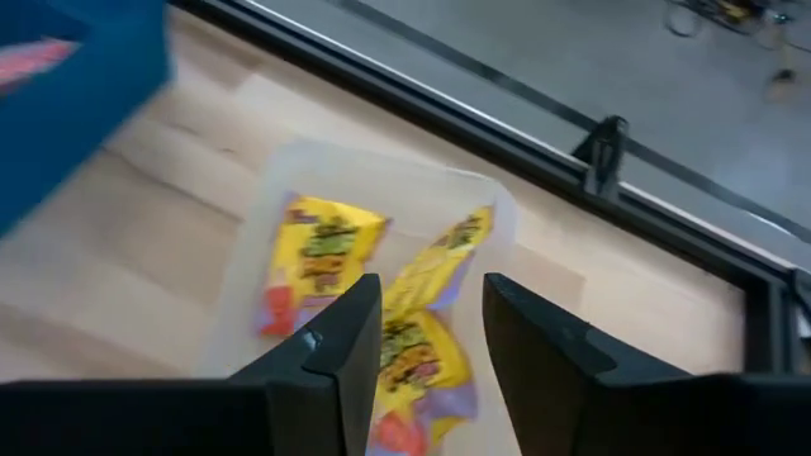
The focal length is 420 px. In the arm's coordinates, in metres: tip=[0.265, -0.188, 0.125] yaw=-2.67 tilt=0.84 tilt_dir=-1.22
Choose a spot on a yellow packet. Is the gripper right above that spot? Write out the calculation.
Yellow packet: at (423, 289)
Going straight down, the gripper lands at: (397, 360)
Offset right in the image ≈ 0.010 m
Offset up in the image ≈ 0.031 m
Image right, in the arm's axes = (cos(yaw), sin(yaw)) = (cos(-2.67), sin(-2.67)) = (-0.891, -0.454)
Image up, in the arm's axes = (-sin(yaw), cos(yaw)) = (0.454, -0.891)
Move = offset right × image right + offset up × image up = 0.010 × (-0.891, -0.454) + 0.031 × (0.454, -0.891) = (0.005, -0.032) m
Target = tip + move = (0.265, -0.188) + (0.005, -0.032) = (0.270, -0.220) m
Length of the move = √(0.005² + (-0.032)²) = 0.032 m
Lined up (within 0.02 m)? 0.032 ≥ 0.02, so no
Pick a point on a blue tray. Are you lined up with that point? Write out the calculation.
Blue tray: at (63, 112)
Going straight down, the gripper lands at: (397, 360)
Offset right in the image ≈ -0.183 m
Offset up in the image ≈ 0.119 m
Image right, in the arm's axes = (cos(yaw), sin(yaw)) = (cos(-2.67), sin(-2.67)) = (-0.891, -0.454)
Image up, in the arm's axes = (-sin(yaw), cos(yaw)) = (0.454, -0.891)
Move = offset right × image right + offset up × image up = -0.183 × (-0.891, -0.454) + 0.119 × (0.454, -0.891) = (0.217, -0.023) m
Target = tip + move = (0.265, -0.188) + (0.217, -0.023) = (0.482, -0.211) m
Length of the move = √(0.217² + (-0.023)²) = 0.218 m
Lined up (within 0.02 m)? 0.218 ≥ 0.02, so no
